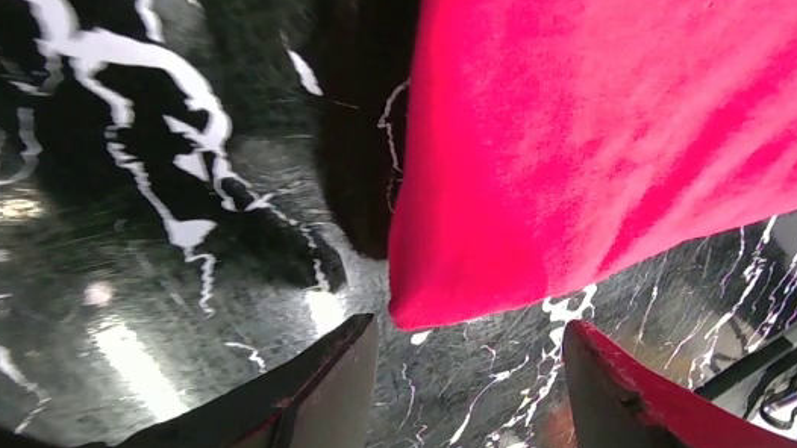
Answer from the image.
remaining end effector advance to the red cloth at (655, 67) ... 0.041 m
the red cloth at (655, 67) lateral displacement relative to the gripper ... right 0.043 m
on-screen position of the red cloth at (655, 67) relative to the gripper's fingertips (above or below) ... above
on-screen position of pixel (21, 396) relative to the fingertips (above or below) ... below
